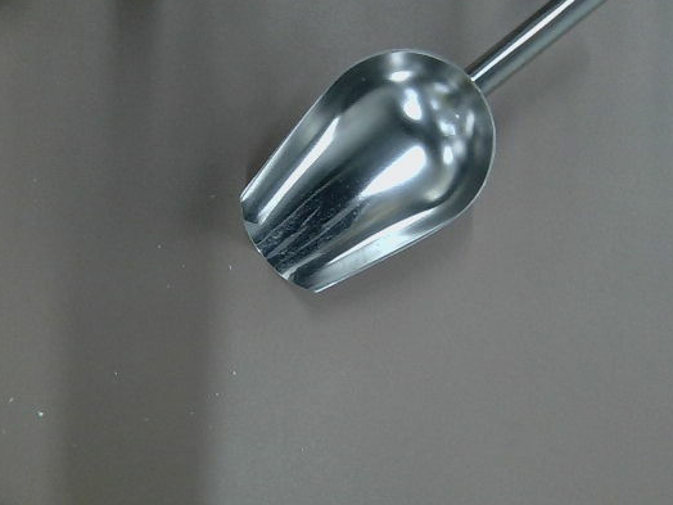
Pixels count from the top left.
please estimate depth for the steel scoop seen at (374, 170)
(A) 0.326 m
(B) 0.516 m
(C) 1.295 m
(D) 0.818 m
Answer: (A) 0.326 m
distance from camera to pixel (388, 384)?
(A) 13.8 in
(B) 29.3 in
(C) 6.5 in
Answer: (A) 13.8 in
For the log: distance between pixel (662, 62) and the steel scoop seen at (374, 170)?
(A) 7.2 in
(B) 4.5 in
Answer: (A) 7.2 in
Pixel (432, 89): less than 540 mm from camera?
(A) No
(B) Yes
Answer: (B) Yes
